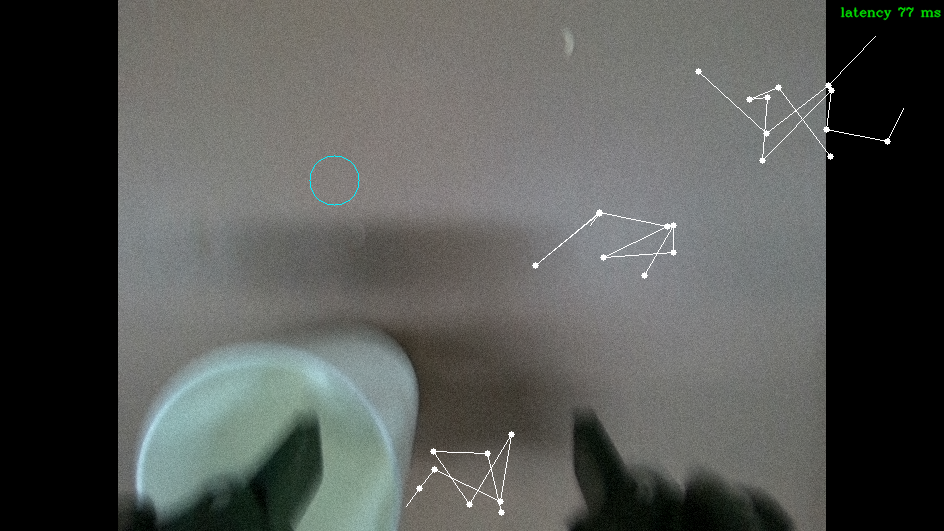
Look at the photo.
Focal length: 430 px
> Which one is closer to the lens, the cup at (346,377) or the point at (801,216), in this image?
cup at (346,377)
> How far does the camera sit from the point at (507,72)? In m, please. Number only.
0.191
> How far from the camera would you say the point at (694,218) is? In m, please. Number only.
0.189
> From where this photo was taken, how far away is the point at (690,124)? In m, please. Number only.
0.187
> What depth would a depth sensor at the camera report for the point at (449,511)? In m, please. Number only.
0.200
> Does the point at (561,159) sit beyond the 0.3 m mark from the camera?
no
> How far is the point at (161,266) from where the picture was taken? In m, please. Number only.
0.203
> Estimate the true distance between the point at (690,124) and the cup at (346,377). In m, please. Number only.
0.175
